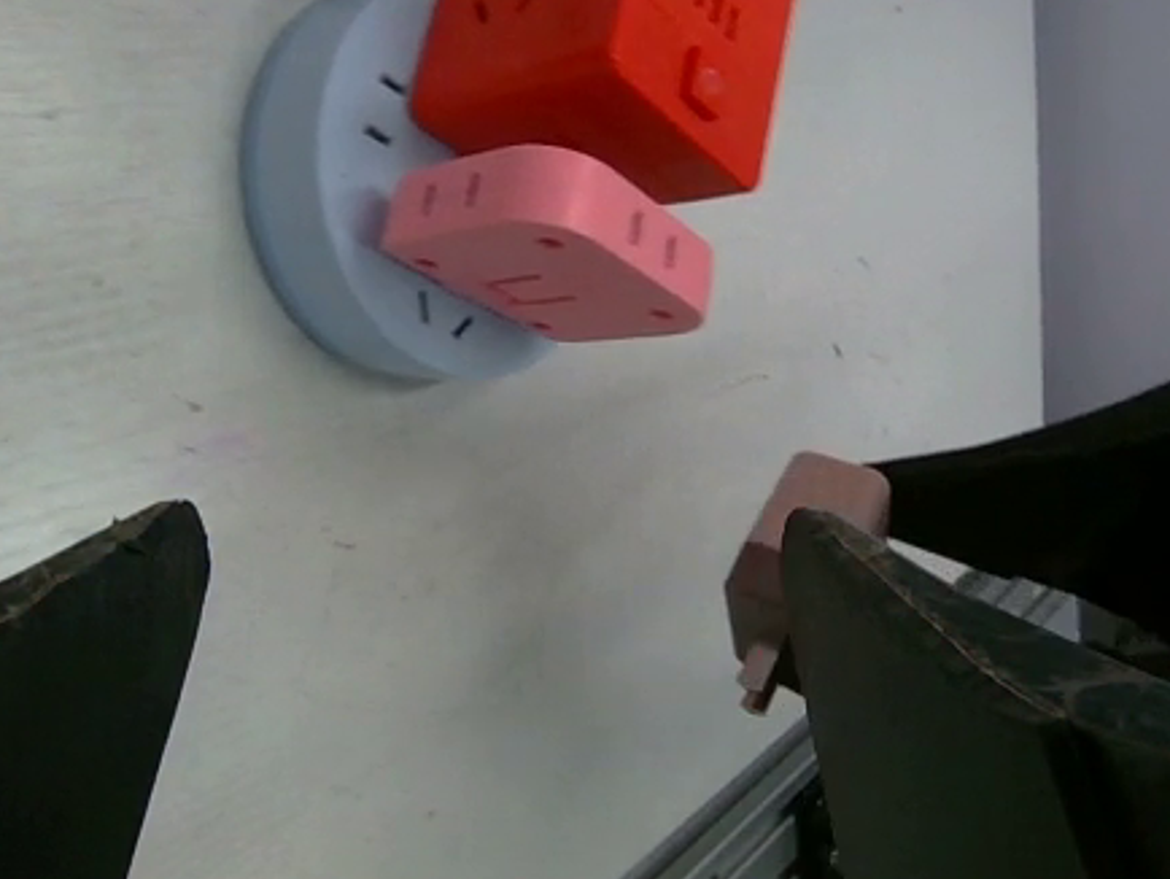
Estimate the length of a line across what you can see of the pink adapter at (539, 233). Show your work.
Physical size ≈ 7.0 cm
Endpoints: (409, 175), (707, 309)
Apparent size = √((707 − 409)² + (309 − 175)²) = 327 px
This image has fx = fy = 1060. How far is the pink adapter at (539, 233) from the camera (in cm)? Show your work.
Depth = focal length × physical size / apparent size = 1060 × 7.0 / 327 = 22.7 cm
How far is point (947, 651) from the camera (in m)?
0.09
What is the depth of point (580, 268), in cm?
22.0
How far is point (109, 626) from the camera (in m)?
0.12
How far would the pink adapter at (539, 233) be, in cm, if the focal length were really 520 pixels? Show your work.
Depth = focal length × physical size / apparent size = 520 × 7.0 / 327 = 11.1 cm
